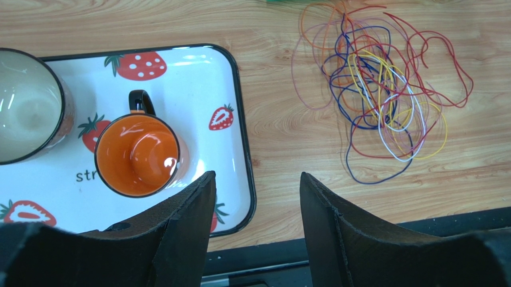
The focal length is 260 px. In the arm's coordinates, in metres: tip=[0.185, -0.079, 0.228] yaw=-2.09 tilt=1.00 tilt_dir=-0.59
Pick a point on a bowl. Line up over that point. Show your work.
Bowl: pixel (24, 107)
Going straight down, the gripper lands at: (241, 177)
Error right in the image ≈ -0.283 m
Error up in the image ≈ 0.086 m
Image right, in the arm's axes = (cos(yaw), sin(yaw)) = (cos(-2.09), sin(-2.09)) = (-0.496, -0.868)
Image up, in the arm's axes = (-sin(yaw), cos(yaw)) = (0.868, -0.496)
Move = error right × image right + error up × image up = -0.283 × (-0.496, -0.868) + 0.086 × (0.868, -0.496) = (0.215, 0.203) m
Target = tip + move = (0.185, -0.079) + (0.215, 0.203) = (0.400, 0.124) m
Distance to move = √(0.215² + 0.203²) = 0.296 m
Lined up to begin with (within 0.02 m)? 0.296 ≥ 0.02, so no
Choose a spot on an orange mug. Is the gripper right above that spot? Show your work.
Orange mug: pixel (138, 154)
Going straight down, the gripper lands at: (241, 177)
Error right in the image ≈ -0.139 m
Error up in the image ≈ 0.029 m
Image right, in the arm's axes = (cos(yaw), sin(yaw)) = (cos(-2.09), sin(-2.09)) = (-0.496, -0.868)
Image up, in the arm's axes = (-sin(yaw), cos(yaw)) = (0.868, -0.496)
Move = error right × image right + error up × image up = -0.139 × (-0.496, -0.868) + 0.029 × (0.868, -0.496) = (0.094, 0.106) m
Target = tip + move = (0.185, -0.079) + (0.094, 0.106) = (0.279, 0.027) m
Distance to move = √(0.094² + 0.106²) = 0.142 m
Lined up (within 0.02 m)? 0.142 ≥ 0.02, so no
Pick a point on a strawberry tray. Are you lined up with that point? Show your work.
Strawberry tray: pixel (234, 89)
Going straight down, the gripper lands at: (241, 177)
Error right in the image ≈ -0.014 m
Error up in the image ≈ 0.125 m
Image right, in the arm's axes = (cos(yaw), sin(yaw)) = (cos(-2.09), sin(-2.09)) = (-0.496, -0.868)
Image up, in the arm's axes = (-sin(yaw), cos(yaw)) = (0.868, -0.496)
Move = error right × image right + error up × image up = -0.014 × (-0.496, -0.868) + 0.125 × (0.868, -0.496) = (0.115, -0.050) m
Target = tip + move = (0.185, -0.079) + (0.115, -0.050) = (0.300, -0.129) m
Distance to move = √(0.115² + (-0.050)²) = 0.125 m
Lined up (within 0.02 m)? 0.125 ≥ 0.02, so no
